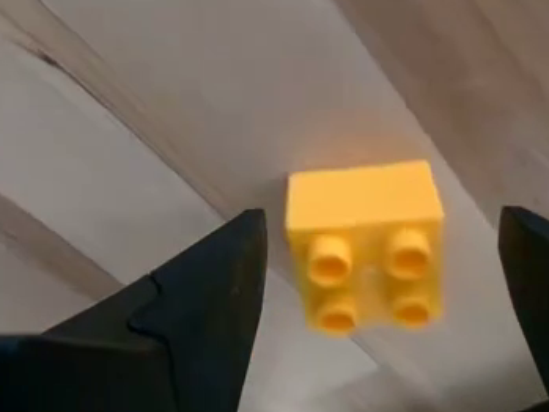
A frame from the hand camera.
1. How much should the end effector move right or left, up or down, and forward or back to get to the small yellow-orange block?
0.2 inches to the left, 0.0 inches down and 0.3 inches back
